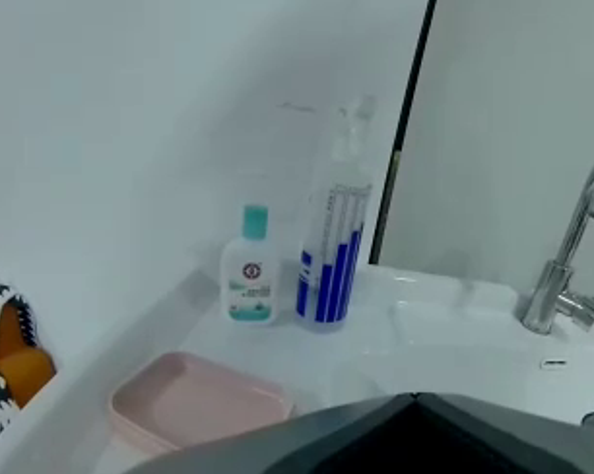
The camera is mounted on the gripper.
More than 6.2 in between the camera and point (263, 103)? yes
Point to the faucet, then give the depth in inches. (577, 239), 10.5 in
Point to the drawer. I can't spot any drawer.
